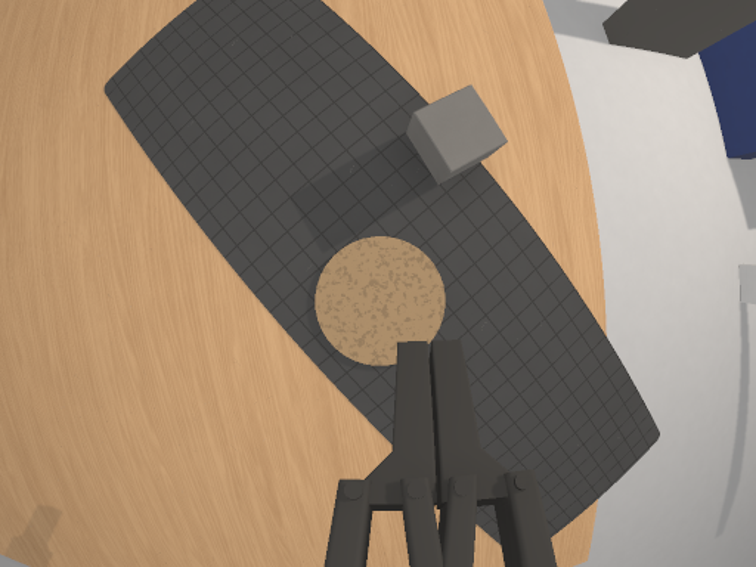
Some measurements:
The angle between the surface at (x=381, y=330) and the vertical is 90°.
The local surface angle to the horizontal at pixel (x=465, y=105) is 0°.
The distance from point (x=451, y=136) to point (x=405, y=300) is 12.6 centimeters.
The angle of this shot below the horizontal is 86°.
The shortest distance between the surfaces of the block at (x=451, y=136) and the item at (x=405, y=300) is 5.2 centimeters.
